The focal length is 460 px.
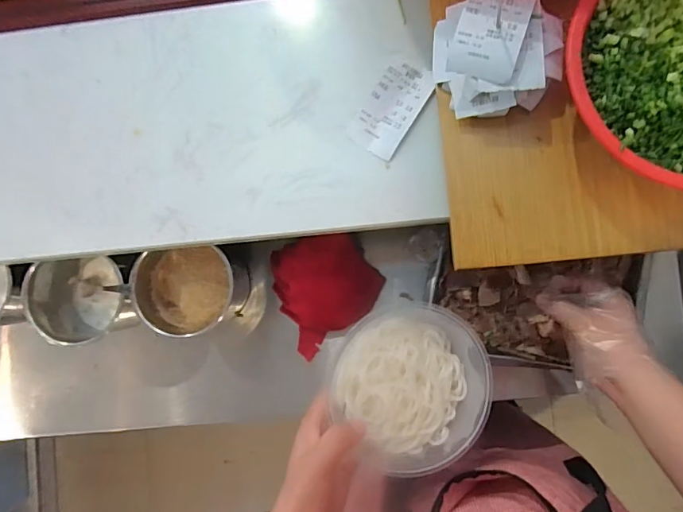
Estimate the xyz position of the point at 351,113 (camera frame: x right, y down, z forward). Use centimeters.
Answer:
(1.1, -14.3, 46.6)

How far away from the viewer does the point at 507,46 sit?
0.356 m

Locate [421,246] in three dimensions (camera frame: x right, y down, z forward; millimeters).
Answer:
(98, -12, 559)

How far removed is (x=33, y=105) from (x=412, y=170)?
394 mm

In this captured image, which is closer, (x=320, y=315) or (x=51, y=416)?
(x=320, y=315)

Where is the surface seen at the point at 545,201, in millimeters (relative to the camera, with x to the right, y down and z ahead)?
(185, -49, 403)

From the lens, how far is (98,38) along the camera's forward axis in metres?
0.500

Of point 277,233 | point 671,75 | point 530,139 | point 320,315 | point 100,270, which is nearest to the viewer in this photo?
point 671,75

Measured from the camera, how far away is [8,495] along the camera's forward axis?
1.238m

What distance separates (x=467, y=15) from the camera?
36.4cm

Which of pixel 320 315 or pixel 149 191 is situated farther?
pixel 320 315

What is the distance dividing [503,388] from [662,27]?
526mm

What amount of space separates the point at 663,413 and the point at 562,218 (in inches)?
7.16

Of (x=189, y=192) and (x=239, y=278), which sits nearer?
(x=189, y=192)

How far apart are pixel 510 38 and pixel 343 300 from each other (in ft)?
1.063

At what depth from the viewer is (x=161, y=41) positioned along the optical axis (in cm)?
49.6

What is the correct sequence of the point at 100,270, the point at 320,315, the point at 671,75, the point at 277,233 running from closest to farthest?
the point at 671,75 → the point at 277,233 → the point at 320,315 → the point at 100,270

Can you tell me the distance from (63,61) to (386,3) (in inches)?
13.22

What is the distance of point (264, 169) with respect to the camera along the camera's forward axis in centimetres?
48.1

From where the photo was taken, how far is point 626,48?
0.352 meters

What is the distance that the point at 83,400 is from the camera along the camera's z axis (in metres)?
0.621

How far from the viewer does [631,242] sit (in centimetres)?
38.9

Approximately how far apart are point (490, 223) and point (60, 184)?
1.455ft
